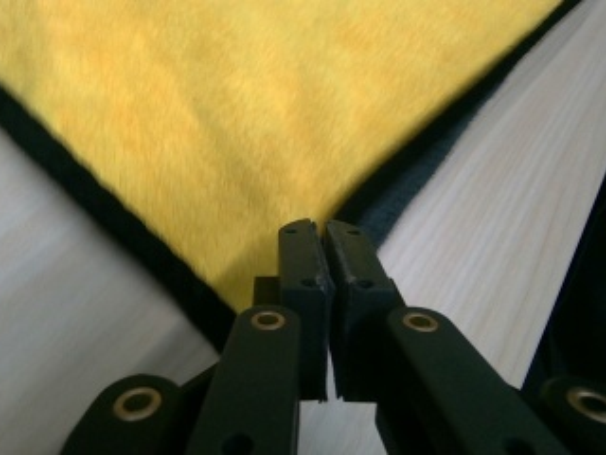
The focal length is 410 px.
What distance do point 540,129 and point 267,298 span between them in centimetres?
16.6

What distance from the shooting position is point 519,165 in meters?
0.18

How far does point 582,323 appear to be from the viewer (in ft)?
0.75

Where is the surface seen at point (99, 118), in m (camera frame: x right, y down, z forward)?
(-0.066, -0.035, 0.129)

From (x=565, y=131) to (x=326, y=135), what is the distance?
0.12 m

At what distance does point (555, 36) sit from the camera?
224mm

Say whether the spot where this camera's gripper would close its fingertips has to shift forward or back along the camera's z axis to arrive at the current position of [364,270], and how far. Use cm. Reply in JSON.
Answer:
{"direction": "back", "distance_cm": 3.0}

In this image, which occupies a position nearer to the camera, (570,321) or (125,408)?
(125,408)

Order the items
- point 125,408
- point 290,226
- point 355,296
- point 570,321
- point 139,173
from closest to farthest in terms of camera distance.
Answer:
point 125,408, point 355,296, point 290,226, point 139,173, point 570,321

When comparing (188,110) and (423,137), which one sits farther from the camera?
(423,137)

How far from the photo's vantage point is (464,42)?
0.20m

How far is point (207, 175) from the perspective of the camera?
0.436 feet

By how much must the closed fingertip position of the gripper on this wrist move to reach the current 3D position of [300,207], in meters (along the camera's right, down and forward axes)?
(-0.005, -0.014, 0.024)

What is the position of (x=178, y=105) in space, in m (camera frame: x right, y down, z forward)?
(-0.043, -0.042, 0.140)

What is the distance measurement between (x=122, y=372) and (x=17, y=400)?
0.02m

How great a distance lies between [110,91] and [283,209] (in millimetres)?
70

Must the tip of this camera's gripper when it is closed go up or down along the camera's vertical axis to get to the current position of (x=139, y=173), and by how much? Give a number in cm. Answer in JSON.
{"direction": "up", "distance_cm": 2.4}

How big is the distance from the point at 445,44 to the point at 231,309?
159 millimetres

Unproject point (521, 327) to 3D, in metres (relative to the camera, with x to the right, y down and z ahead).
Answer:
(0.075, 0.034, 0.145)

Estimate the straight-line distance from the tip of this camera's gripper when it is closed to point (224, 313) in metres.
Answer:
0.03

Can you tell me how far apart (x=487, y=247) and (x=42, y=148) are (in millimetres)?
154

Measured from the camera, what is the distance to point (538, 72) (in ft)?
0.68

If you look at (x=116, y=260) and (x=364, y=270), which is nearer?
(x=364, y=270)

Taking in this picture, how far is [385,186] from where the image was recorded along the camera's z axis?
15.1 centimetres

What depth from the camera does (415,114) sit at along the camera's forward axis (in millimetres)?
171

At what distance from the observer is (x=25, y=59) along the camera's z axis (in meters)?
0.13

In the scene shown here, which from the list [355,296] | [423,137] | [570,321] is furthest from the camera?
[570,321]
